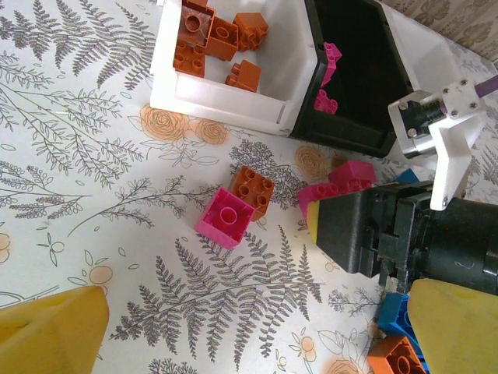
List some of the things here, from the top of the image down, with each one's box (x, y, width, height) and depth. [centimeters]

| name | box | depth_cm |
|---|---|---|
| black plastic bin | [290, 0, 122, 157] | 34.2 |
| white plastic bin | [150, 0, 167, 135] | 27.3 |
| orange toy block | [178, 1, 38, 47] | 26.3 |
| orange toy block | [233, 12, 35, 39] | 30.2 |
| orange toy block | [206, 17, 32, 44] | 28.3 |
| orange toy block | [174, 41, 31, 37] | 26.2 |
| pink toy block | [324, 42, 18, 20] | 34.6 |
| orange toy block | [225, 60, 36, 33] | 26.7 |
| pink toy block | [321, 60, 16, 28] | 31.8 |
| pink toy block | [314, 90, 24, 24] | 31.9 |
| pink toy block | [328, 161, 49, 30] | 28.2 |
| orange toy block | [229, 166, 46, 55] | 24.1 |
| pink toy block | [195, 188, 60, 61] | 21.9 |
| blue toy block | [377, 293, 46, 63] | 24.8 |
| orange toy block | [367, 336, 59, 38] | 23.6 |

